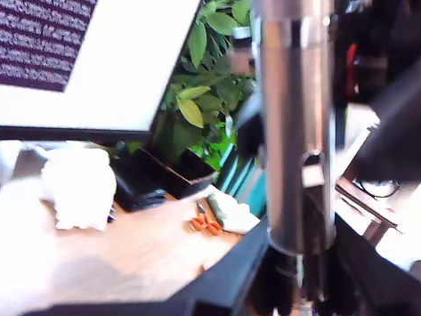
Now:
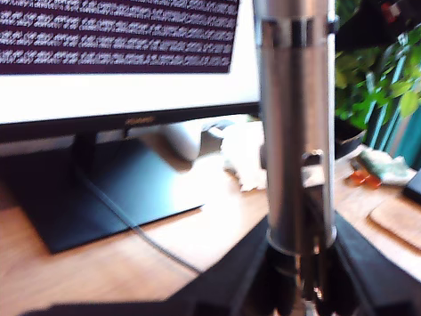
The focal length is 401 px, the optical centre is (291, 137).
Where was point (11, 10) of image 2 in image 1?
out of view
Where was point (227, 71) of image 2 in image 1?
[61, 90]
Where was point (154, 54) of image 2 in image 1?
out of view
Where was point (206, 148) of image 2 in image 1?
[23, 170]
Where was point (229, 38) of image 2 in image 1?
[70, 55]
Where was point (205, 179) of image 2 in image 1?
[10, 209]
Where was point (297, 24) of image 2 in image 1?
moved
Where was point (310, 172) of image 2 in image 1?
moved
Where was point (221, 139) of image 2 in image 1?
[44, 161]
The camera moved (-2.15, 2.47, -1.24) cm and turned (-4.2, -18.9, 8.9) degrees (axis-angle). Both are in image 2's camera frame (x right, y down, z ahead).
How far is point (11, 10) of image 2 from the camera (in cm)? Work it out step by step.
Same point in image 1: out of view, so can't triangulate
Estimated depth ≈ 31.0 cm
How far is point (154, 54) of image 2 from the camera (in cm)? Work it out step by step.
Same point in image 1: out of view, so can't triangulate
Estimated depth ≈ 41.5 cm
